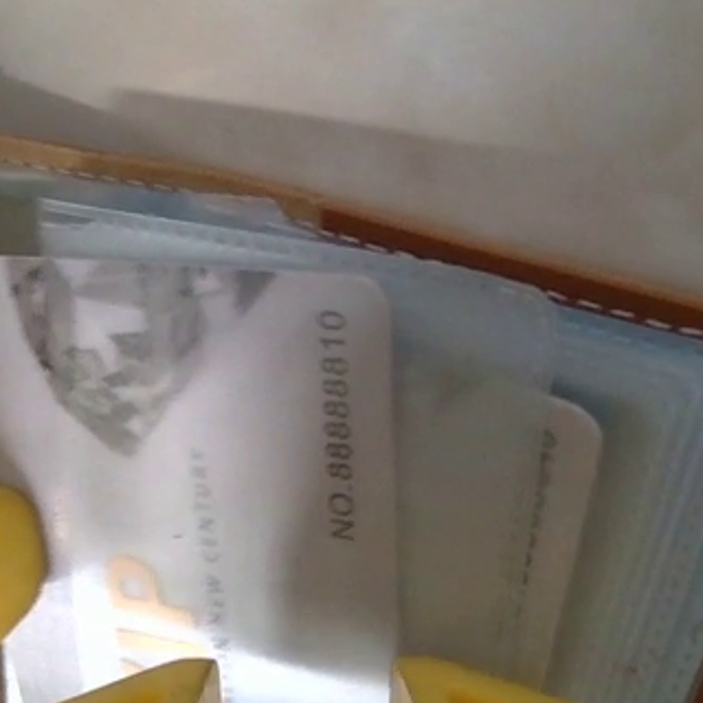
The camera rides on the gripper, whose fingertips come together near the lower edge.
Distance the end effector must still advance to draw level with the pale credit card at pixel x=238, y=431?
9 millimeters
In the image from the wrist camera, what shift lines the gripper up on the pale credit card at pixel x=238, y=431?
left 7 millimeters / up 28 millimeters
